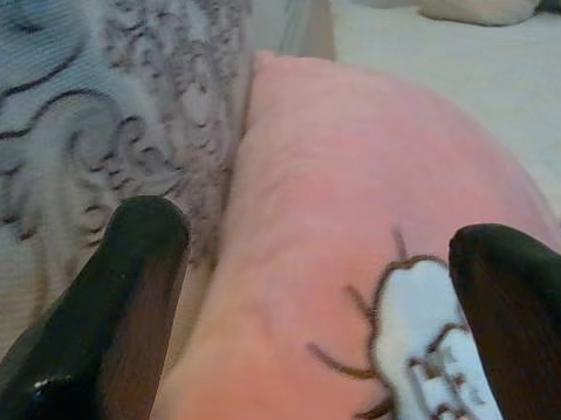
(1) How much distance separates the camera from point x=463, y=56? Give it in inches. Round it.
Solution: About 33 in.
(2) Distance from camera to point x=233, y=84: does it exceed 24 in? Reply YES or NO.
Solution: NO.
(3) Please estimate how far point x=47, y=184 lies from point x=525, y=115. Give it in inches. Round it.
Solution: About 27 in.
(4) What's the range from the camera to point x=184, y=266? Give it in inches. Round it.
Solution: About 4 in.
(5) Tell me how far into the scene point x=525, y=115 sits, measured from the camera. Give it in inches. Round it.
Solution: About 26 in.
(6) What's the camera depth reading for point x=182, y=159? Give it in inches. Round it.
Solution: About 9 in.
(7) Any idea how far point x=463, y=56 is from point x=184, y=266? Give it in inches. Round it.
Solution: About 34 in.
